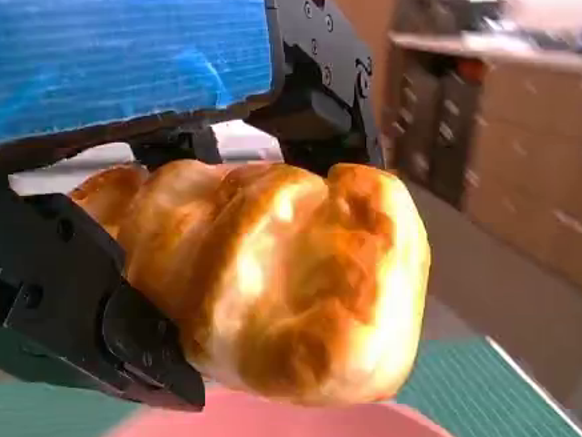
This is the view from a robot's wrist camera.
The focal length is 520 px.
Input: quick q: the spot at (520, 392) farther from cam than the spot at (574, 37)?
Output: no
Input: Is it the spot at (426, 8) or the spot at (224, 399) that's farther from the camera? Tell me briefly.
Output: It's the spot at (426, 8).
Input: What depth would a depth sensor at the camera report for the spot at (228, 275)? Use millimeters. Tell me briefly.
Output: Roughly 107 millimetres from the viewpoint.
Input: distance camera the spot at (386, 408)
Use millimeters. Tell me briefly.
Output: 290 millimetres or so.
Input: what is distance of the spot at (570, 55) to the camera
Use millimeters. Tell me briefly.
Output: Roughly 2153 millimetres.
